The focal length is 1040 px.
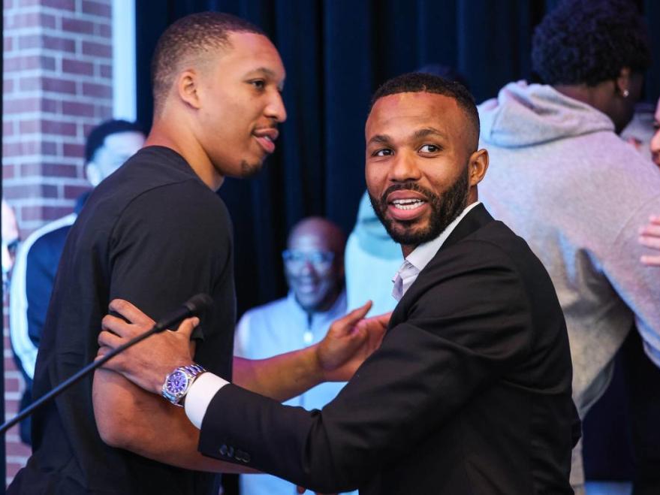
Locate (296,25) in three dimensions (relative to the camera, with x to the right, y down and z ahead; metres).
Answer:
(-0.12, -0.84, 3.94)

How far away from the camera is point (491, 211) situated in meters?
2.45

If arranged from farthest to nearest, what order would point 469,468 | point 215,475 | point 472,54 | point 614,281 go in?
point 472,54, point 614,281, point 215,475, point 469,468

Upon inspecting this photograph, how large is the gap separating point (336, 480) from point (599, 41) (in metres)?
1.45

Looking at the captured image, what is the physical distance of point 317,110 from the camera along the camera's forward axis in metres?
3.93

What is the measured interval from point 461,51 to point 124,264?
209 centimetres

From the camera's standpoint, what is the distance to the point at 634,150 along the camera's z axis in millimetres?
2391

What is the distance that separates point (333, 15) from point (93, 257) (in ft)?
7.53

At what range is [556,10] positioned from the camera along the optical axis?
104 inches

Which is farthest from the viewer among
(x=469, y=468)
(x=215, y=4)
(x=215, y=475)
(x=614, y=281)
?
(x=215, y=4)

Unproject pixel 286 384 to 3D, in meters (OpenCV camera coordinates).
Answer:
(-0.09, 0.29, 2.16)

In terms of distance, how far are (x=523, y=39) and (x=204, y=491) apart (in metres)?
2.17

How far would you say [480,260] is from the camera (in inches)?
61.0

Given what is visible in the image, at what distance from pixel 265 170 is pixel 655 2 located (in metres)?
1.54

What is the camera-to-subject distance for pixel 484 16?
344cm

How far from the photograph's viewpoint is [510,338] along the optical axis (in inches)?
59.7

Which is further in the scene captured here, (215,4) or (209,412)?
(215,4)

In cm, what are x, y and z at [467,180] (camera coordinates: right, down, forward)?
(23, -11, 175)

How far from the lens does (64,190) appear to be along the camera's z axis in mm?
4044

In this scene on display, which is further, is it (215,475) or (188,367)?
(215,475)

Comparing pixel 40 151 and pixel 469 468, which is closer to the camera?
pixel 469 468

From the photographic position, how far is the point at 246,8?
13.1 ft

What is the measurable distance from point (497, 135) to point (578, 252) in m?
0.36
